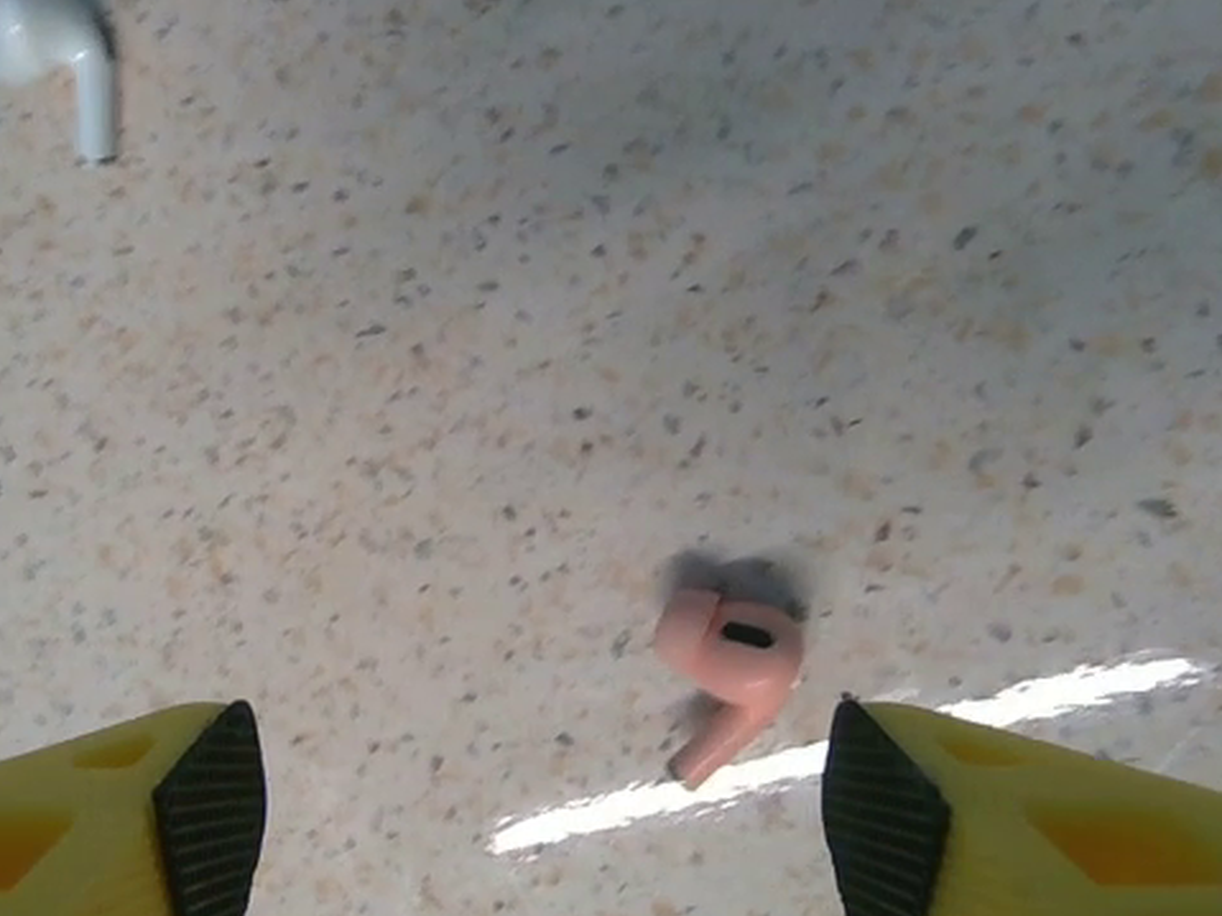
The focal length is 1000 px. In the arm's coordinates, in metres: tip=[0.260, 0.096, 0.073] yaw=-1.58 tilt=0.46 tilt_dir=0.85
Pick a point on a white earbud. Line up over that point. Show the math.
White earbud: pixel (54, 36)
Spot straight below the gripper: (688, 539)
Error right in the picture ≈ -0.105 m
Error up in the picture ≈ 0.080 m
Picture right, in the arm's axes = (cos(yaw), sin(yaw)) = (cos(-1.58), sin(-1.58)) = (-0.009, -1.000)
Picture up, in the arm's axes = (-sin(yaw), cos(yaw)) = (1.000, -0.009)
Move = error right × picture right + error up × picture up = -0.105 × (-0.009, -1.000) + 0.080 × (1.000, -0.009) = (0.081, 0.104) m
Target = tip + move = (0.260, 0.096) + (0.081, 0.104) = (0.341, 0.200) m
Length of the move = √(0.081² + 0.104²) = 0.132 m
Lined up already (within 0.02 m)? 0.132 ≥ 0.02, so no
